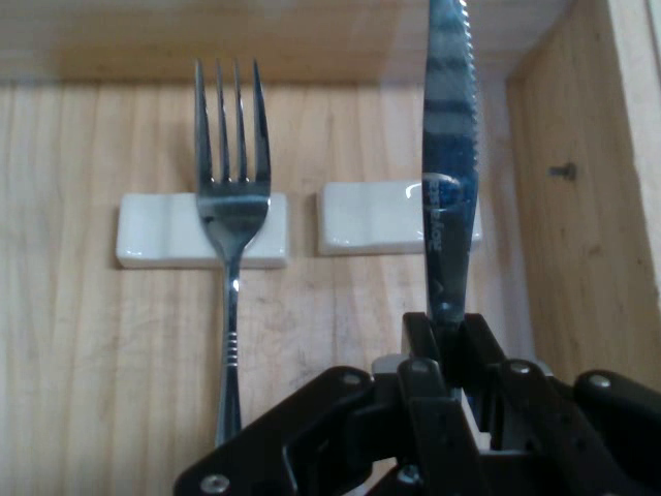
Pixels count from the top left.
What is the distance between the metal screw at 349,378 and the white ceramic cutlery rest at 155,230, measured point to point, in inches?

Best guess: 6.4 in.

